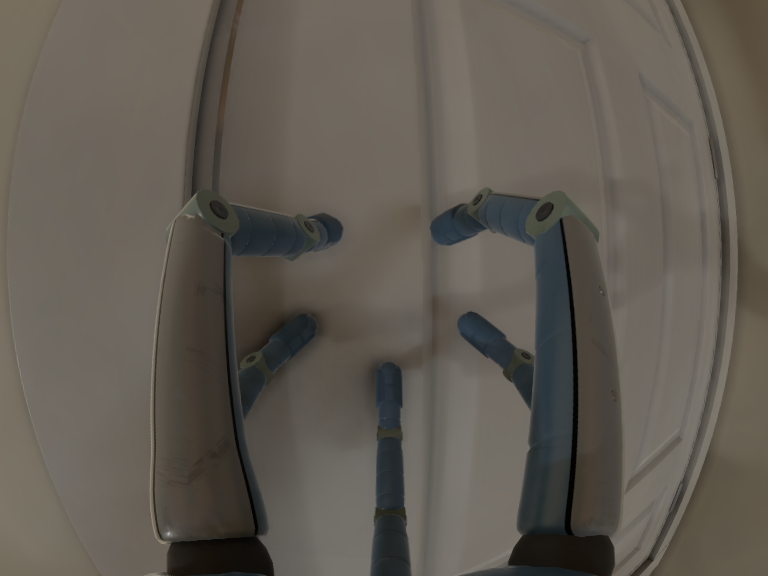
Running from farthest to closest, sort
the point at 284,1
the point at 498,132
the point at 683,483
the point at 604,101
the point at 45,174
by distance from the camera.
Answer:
the point at 683,483 → the point at 604,101 → the point at 498,132 → the point at 284,1 → the point at 45,174

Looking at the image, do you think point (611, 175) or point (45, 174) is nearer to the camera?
point (45, 174)

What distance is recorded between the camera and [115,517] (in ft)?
0.411

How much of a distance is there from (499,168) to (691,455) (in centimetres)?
84.1

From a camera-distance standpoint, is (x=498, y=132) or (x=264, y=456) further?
(x=498, y=132)

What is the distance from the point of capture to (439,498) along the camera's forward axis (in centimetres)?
24.0

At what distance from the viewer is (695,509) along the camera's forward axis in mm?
565

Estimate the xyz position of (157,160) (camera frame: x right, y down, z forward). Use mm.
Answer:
(-107, -60, 131)

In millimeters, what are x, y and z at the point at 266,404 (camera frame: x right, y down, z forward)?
(-66, 66, 180)

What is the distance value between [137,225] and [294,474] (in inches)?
6.55

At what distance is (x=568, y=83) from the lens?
0.260 m

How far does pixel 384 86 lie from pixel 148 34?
14.7cm

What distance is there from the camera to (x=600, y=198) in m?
0.279

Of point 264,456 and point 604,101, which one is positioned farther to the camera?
point 604,101

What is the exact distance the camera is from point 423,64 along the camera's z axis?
0.692 feet

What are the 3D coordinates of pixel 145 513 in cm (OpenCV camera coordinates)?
(-13.6, 12.8, 13.3)

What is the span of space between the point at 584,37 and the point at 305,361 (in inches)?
17.35

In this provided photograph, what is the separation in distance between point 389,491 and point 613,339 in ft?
0.421

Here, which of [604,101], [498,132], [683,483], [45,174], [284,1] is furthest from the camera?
[683,483]

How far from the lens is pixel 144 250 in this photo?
133 mm

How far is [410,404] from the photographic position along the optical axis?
8.39 inches

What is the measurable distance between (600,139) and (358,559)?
0.448 meters

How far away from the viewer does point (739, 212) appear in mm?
523
